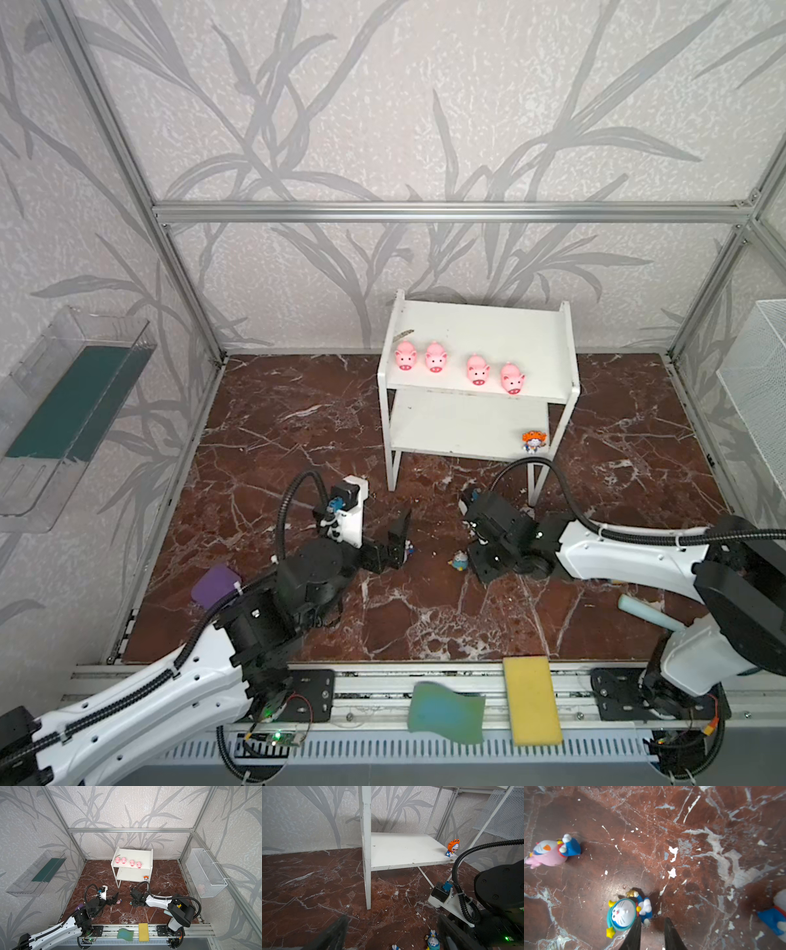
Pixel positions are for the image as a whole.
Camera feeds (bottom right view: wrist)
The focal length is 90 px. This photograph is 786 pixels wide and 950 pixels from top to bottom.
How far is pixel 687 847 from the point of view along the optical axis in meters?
0.105

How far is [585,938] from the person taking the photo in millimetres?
125

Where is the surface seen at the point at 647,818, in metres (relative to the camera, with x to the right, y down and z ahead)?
(-0.004, -0.056, 0.111)

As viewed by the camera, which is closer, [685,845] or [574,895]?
[685,845]

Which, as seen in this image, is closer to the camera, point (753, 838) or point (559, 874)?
point (753, 838)

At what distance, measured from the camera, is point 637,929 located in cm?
7.5

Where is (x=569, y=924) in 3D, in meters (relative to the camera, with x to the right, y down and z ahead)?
(-0.114, 0.072, 0.128)

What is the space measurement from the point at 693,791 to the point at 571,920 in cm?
21.7

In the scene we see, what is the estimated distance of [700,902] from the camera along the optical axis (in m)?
0.104

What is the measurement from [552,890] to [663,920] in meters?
0.159

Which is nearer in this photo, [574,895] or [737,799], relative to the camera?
[737,799]

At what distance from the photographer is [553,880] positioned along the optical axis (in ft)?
0.427

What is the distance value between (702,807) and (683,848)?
0.154ft

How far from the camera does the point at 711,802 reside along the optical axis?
0.331ft

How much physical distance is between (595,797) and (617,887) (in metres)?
0.112

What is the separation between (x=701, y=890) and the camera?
104 millimetres

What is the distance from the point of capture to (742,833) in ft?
0.319
